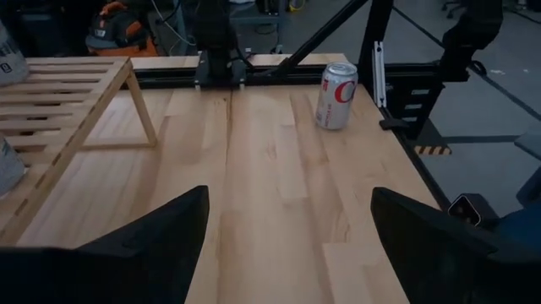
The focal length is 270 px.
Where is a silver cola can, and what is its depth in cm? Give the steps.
Pixel: (339, 79)
Edge pixels: (330, 129), (343, 63)
Span in pixels = √((343 − 330)² + (129 − 63)²) = 67 px
Physical span ≈ 12.7 cm
Distance = focal length × physical span ÷ span in pixels = 270 × 12.7 ÷ 67 = 51.2 cm
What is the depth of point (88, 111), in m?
0.30
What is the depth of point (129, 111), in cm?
59.6
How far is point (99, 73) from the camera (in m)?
0.37
